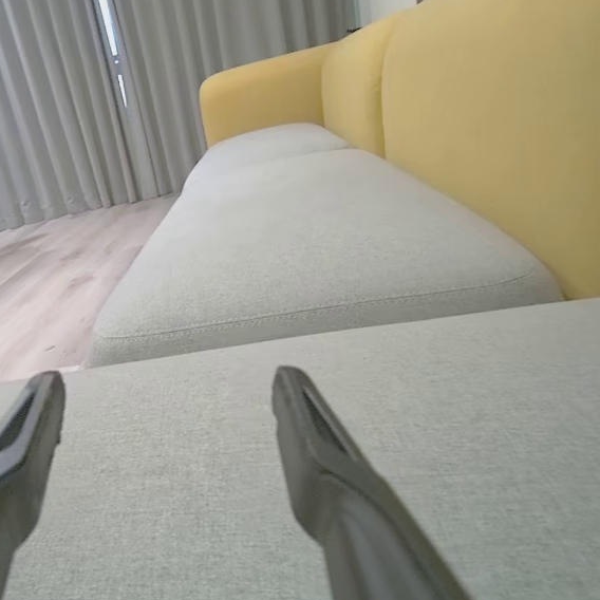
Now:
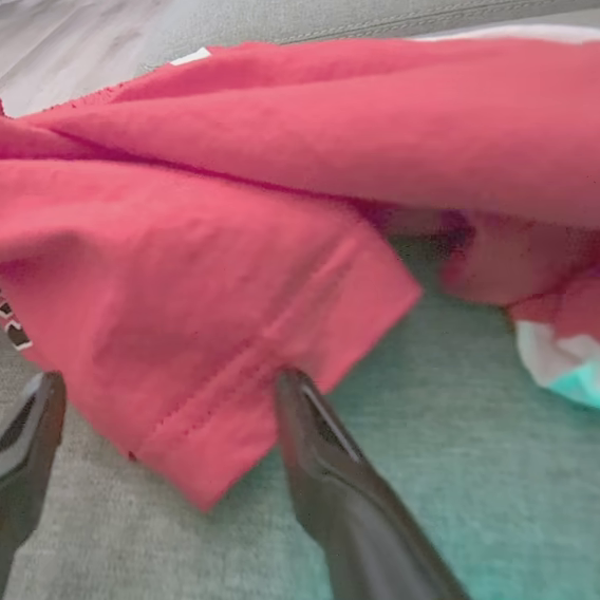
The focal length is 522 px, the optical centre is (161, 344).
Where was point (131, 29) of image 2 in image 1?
[86, 272]
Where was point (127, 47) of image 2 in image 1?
[82, 287]
